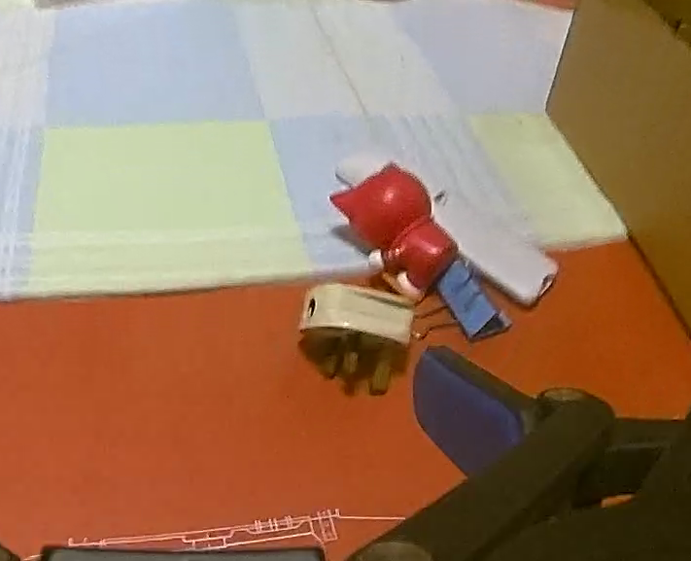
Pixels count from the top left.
The spot at (303, 207) is at a depth of 420 millimeters.
The red table at (107, 415) is at a depth of 306 millimeters.
The spot at (436, 34) is at a depth of 597 millimeters.
